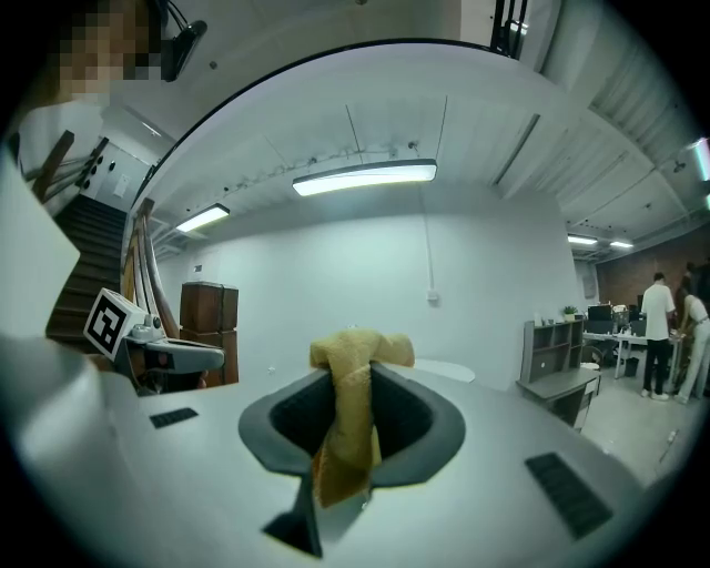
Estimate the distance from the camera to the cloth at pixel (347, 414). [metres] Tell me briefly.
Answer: That's 0.09 m.
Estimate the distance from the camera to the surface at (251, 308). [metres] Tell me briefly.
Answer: That's 1.96 m.
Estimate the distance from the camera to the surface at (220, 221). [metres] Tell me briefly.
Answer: That's 2.37 m.
